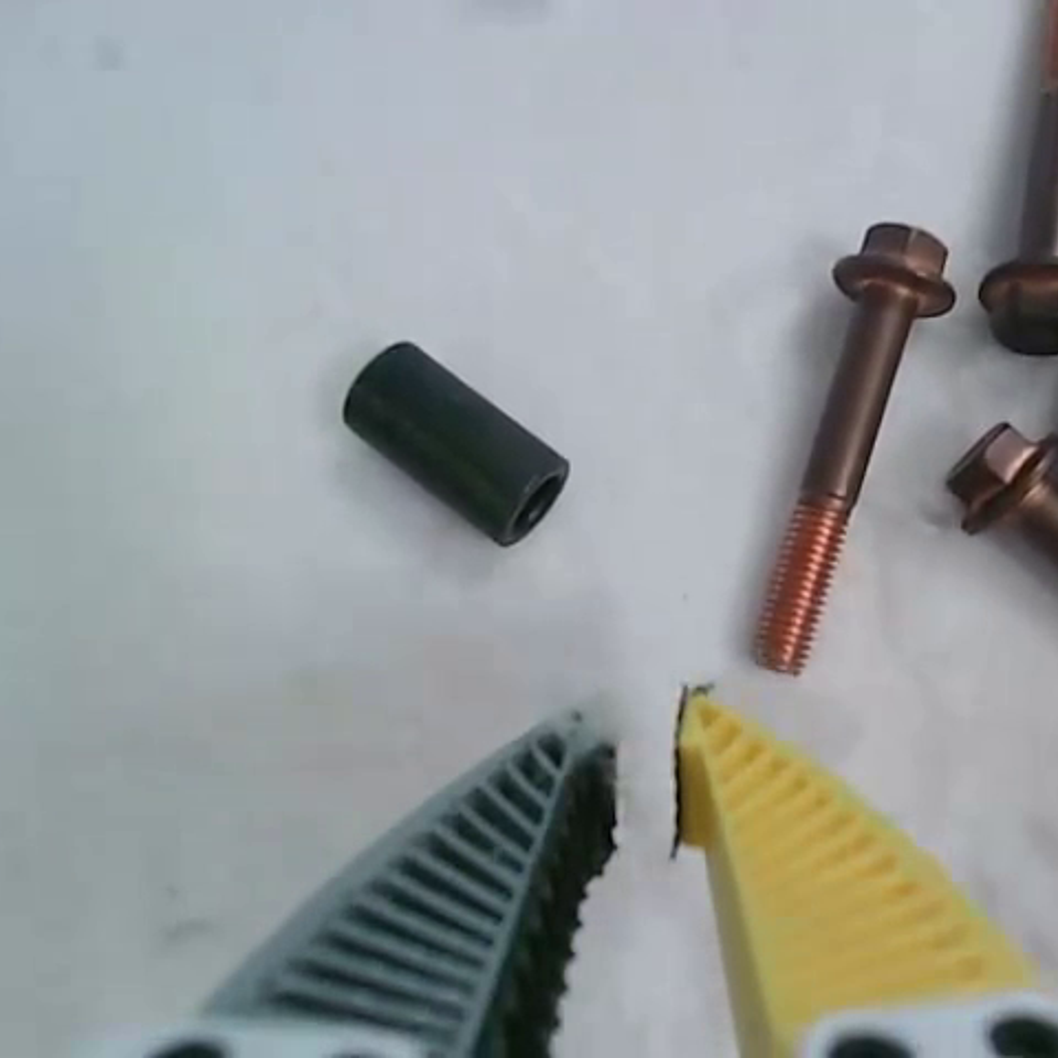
### The copper-coloured bolt located at 860,441 never gets reached by a sideways scan starting at the image centre if the scan goes which way, right or left?
(A) left
(B) right
A

### A person stands in front of the camera, facing it. Which of their hands, right or left, is nearer to the copper-coloured bolt located at 860,441?
(A) left
(B) right
A

